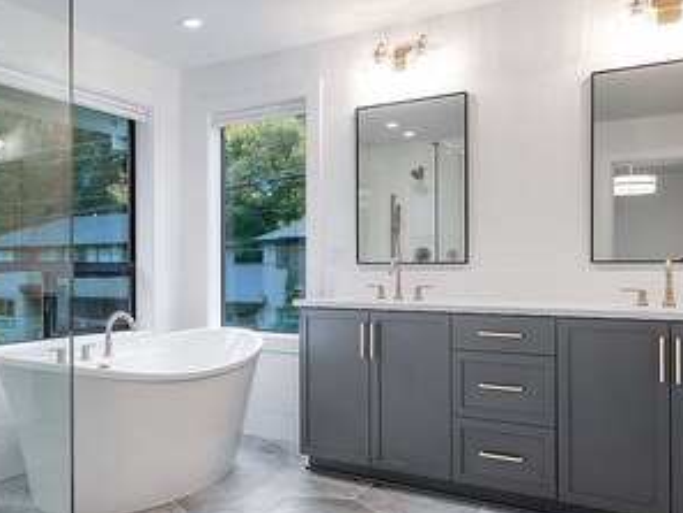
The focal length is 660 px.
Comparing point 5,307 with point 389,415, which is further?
point 389,415

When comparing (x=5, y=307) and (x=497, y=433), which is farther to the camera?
(x=497, y=433)

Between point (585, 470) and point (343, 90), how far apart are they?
2405 millimetres

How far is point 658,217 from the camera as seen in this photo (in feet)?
11.5

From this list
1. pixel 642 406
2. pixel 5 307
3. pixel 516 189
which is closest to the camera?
pixel 5 307

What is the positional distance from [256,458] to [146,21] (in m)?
2.60

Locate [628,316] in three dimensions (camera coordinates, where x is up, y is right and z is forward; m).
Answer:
(-0.25, 1.13, 3.08)

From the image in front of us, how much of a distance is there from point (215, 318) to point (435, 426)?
5.98 feet

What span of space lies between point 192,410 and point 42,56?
1.72 meters

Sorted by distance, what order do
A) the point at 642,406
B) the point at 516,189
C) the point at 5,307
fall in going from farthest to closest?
the point at 516,189 → the point at 642,406 → the point at 5,307

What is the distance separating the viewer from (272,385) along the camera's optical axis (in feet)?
13.9

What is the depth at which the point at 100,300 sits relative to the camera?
4.12 metres

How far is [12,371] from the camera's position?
2538 millimetres

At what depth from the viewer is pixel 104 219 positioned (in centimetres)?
415

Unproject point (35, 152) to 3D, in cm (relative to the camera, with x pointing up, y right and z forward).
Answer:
(45, -133, 267)

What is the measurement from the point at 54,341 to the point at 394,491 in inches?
73.4

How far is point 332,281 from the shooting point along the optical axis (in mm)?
4178

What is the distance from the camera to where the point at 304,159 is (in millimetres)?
4350

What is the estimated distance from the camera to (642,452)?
3035 mm

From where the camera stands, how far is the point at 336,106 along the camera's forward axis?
418cm

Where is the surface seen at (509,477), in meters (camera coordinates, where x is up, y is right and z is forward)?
(-1.00, 0.71, 3.23)

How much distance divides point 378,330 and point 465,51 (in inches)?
63.0

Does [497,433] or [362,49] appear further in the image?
[362,49]
